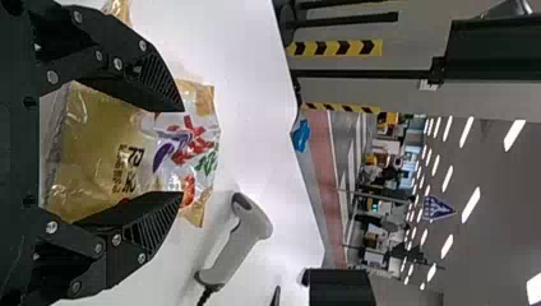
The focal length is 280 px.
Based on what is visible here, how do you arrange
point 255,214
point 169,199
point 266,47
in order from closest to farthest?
point 169,199 → point 255,214 → point 266,47

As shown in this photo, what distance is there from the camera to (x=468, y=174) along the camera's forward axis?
6.401 meters

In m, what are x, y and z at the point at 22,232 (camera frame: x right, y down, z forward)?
(-0.115, 0.038, 0.127)

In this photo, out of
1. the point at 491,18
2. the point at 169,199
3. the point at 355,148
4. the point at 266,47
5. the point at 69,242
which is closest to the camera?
the point at 69,242

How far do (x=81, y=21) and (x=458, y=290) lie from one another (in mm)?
7658

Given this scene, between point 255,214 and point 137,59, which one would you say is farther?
point 255,214

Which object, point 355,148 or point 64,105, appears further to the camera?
point 355,148

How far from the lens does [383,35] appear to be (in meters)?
2.126

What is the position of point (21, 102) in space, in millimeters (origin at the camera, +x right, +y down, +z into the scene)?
(-115, -23, 126)

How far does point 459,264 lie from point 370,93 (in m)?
5.827

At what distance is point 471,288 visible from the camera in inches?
208.85

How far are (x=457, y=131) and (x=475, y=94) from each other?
6.414m

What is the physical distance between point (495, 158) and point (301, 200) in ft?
19.413

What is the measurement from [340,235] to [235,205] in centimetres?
670.1

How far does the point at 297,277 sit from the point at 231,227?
2.279 ft

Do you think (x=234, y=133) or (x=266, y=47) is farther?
(x=266, y=47)

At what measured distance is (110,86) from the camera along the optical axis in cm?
21.3

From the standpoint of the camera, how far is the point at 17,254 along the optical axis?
12.6cm

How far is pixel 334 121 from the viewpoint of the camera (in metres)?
4.611

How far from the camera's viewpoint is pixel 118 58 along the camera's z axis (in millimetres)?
193

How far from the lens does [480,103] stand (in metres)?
2.015

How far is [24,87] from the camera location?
128 millimetres

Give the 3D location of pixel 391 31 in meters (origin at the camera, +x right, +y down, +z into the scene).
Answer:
(0.915, -0.918, 2.089)
